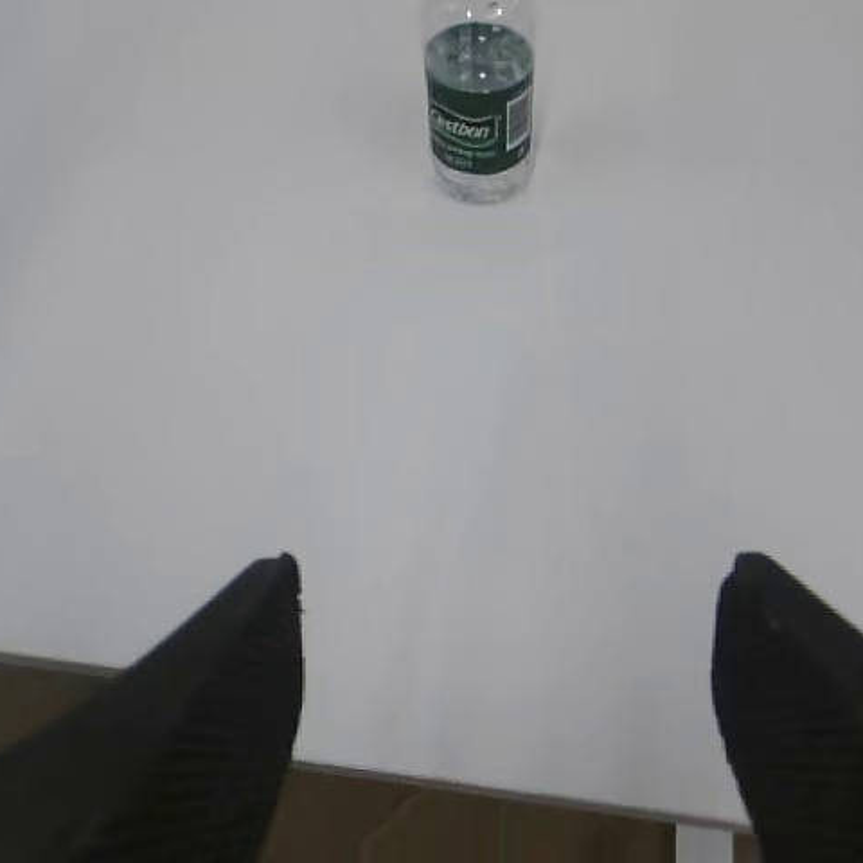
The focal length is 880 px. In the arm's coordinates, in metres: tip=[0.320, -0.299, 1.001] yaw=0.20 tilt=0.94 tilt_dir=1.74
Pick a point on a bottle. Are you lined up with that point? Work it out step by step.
Bottle: pixel (475, 106)
Going straight down, the gripper lands at: (463, 783)
Offset right in the image ≈ 0.002 m
Offset up in the image ≈ 0.313 m
Image right, in the arm's axes = (cos(yaw), sin(yaw)) = (cos(0.20), sin(0.20)) = (0.980, 0.199)
Image up, in the arm's axes = (-sin(yaw), cos(yaw)) = (-0.199, 0.980)
Move = offset right × image right + offset up × image up = 0.002 × (0.980, 0.199) + 0.313 × (-0.199, 0.980) = (-0.060, 0.307) m
Target = tip + move = (0.320, -0.299) + (-0.060, 0.307) = (0.260, 0.008) m
Length of the move = √((-0.060)² + 0.307²) = 0.313 m
Lined up (within 0.02 m)? 0.313 ≥ 0.02, so no
